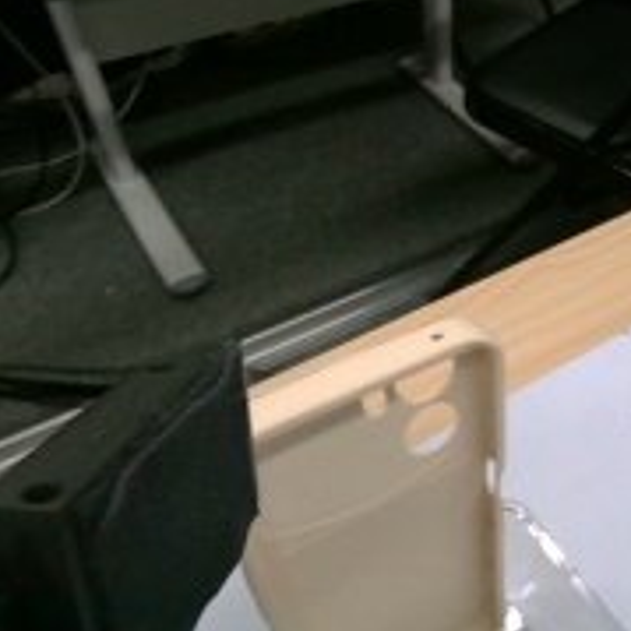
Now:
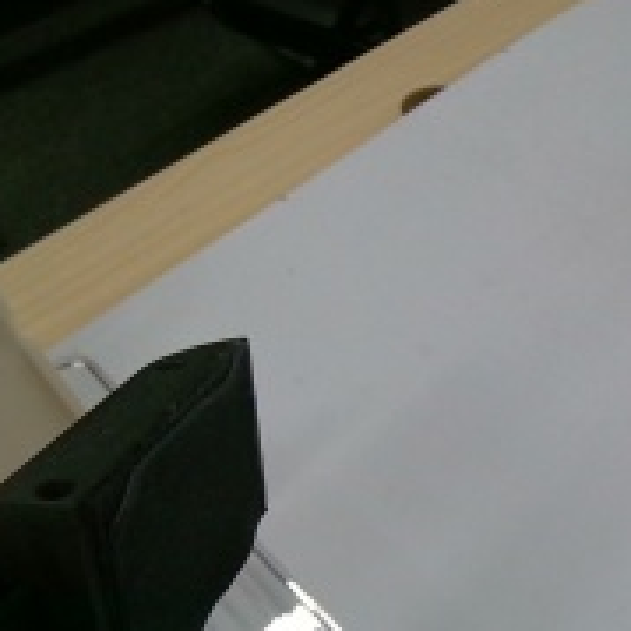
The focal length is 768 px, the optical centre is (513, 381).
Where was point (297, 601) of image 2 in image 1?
out of view
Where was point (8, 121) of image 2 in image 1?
[232, 170]
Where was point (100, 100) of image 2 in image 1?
[316, 163]
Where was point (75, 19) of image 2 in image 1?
[304, 87]
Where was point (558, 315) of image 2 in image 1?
out of view
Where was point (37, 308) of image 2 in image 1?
hidden
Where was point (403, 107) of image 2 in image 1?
out of view
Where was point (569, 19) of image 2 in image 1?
out of view
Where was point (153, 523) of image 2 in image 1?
on the gripper
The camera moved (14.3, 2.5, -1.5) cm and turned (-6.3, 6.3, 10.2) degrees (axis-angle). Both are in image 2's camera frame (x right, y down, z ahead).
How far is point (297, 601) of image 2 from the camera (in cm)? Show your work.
Same point in image 1: out of view, so can't triangulate
Depth by eye ≈ 31.5 cm
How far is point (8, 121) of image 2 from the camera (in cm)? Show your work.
Same point in image 1: (232, 170)
Lens distortion: too large to triangulate
Depth by eye ≈ 145.9 cm
